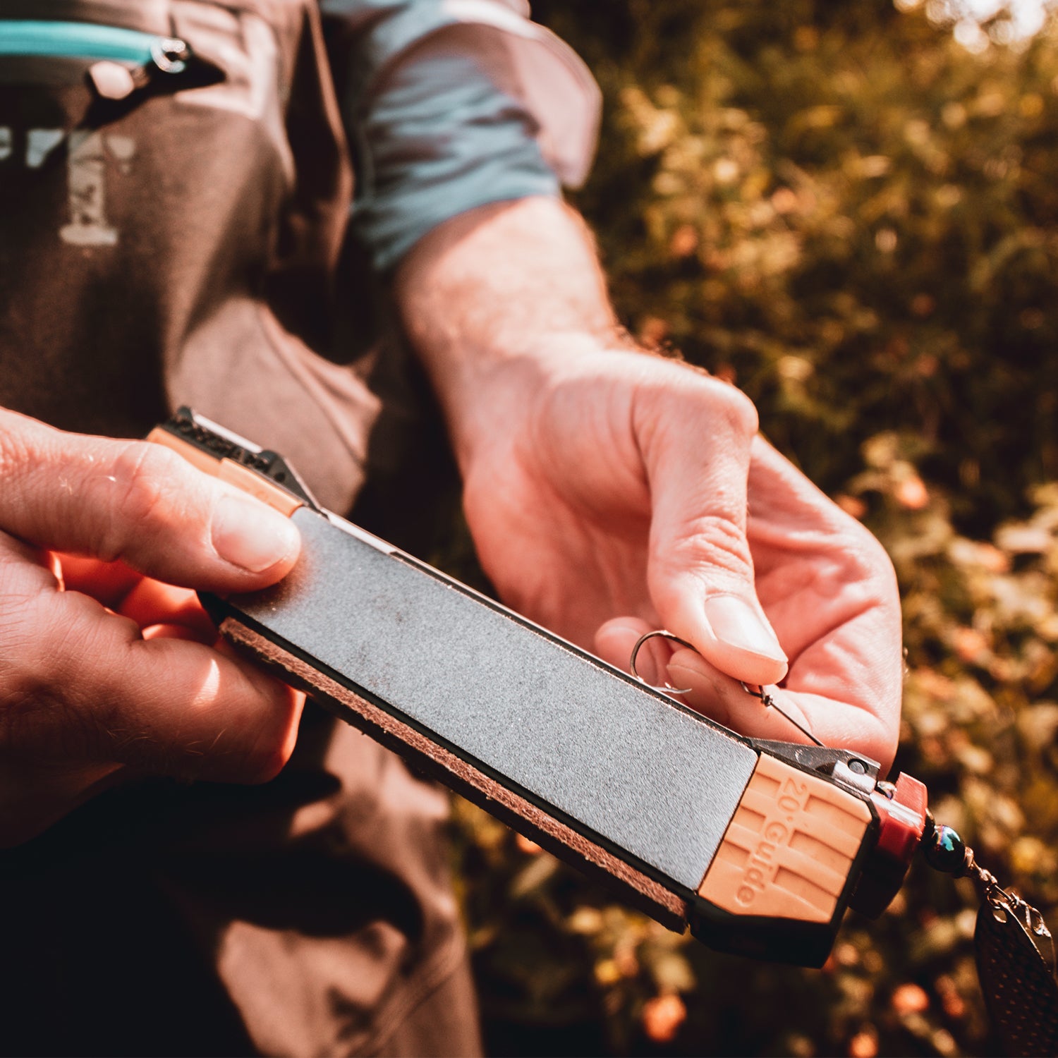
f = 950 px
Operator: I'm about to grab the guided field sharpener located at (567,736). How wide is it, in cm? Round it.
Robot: 4 cm
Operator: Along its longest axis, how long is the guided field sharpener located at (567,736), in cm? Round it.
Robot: 16 cm
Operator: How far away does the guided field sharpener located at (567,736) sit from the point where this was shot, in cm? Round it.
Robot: 18 cm
